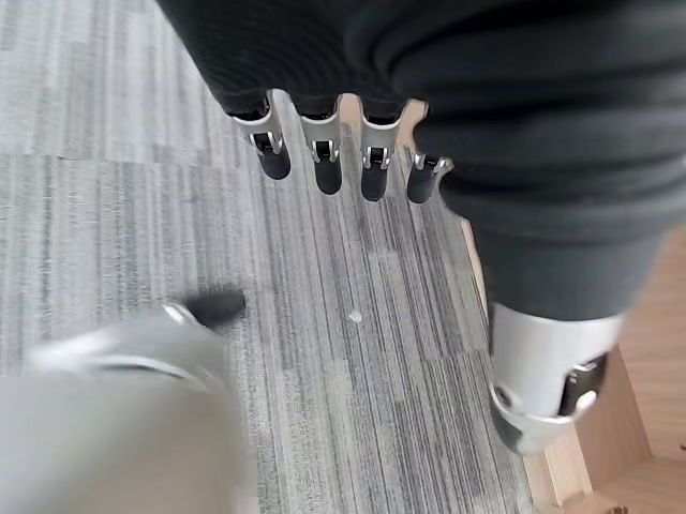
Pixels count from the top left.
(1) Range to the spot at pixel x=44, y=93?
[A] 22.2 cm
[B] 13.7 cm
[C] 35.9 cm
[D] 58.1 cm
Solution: [D] 58.1 cm
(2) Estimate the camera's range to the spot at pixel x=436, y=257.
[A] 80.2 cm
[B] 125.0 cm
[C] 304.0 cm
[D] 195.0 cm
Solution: [A] 80.2 cm
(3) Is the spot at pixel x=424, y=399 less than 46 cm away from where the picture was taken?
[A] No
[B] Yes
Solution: [A] No
